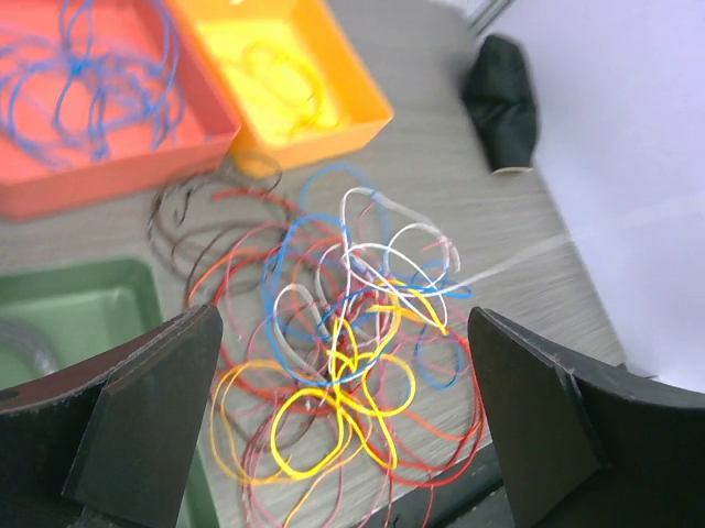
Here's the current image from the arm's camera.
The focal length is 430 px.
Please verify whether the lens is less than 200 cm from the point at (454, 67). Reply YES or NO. YES
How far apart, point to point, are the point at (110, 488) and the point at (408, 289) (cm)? 40.9 cm
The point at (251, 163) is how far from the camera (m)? 0.403 m
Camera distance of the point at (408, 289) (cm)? 47.6 cm
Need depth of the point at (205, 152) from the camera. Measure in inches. 14.1 in
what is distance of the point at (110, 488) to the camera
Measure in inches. 3.2 in
